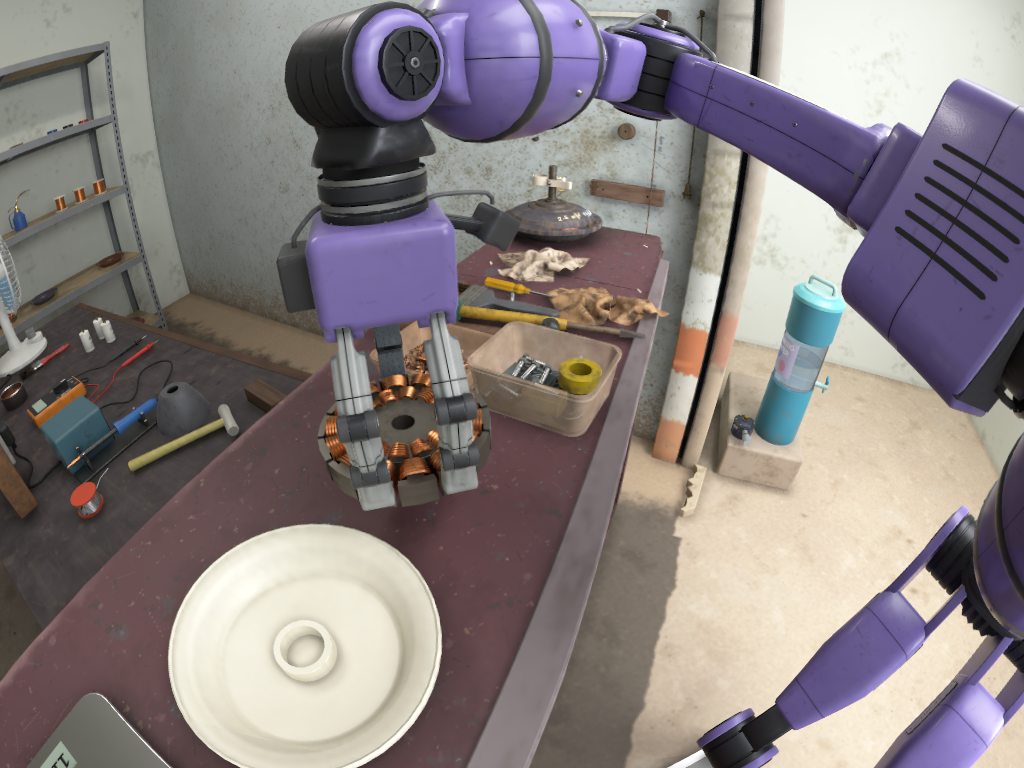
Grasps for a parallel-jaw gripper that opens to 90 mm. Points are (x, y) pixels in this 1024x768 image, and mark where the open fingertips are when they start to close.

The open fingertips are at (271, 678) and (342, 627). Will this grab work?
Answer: Yes

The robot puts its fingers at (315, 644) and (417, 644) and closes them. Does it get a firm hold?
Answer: No

